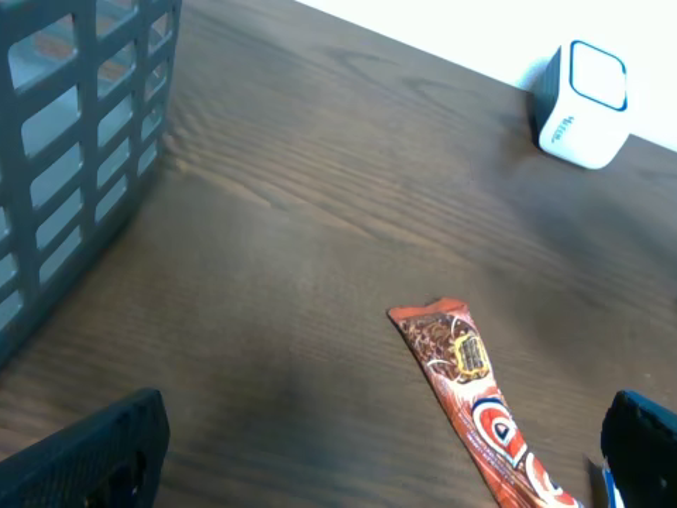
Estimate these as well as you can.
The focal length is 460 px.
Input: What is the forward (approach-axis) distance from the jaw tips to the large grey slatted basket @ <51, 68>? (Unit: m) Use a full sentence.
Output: The approach-axis offset between the TCP and the large grey slatted basket @ <51, 68> is 0.067 meters.
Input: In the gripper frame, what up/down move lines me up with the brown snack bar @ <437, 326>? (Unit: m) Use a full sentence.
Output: The up/down move of the end effector in its own frame that lines it up with the brown snack bar @ <437, 326> is 0.083 meters down.
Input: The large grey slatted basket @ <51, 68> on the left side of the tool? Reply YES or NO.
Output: YES.
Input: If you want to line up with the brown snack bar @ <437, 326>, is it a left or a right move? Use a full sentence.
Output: To bring the tool in line with the brown snack bar @ <437, 326>, nudge it right.
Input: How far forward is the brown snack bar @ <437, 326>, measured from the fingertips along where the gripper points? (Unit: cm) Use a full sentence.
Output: The fingertips would come level with the brown snack bar @ <437, 326> after a forward move of 15.2 centimeters.
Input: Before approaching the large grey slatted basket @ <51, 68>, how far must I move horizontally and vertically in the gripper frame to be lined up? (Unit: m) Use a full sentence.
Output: The sideways and vertical offset from the gripper's axis to the large grey slatted basket @ <51, 68> is 0.092 meters to the left and 0.063 meters up.
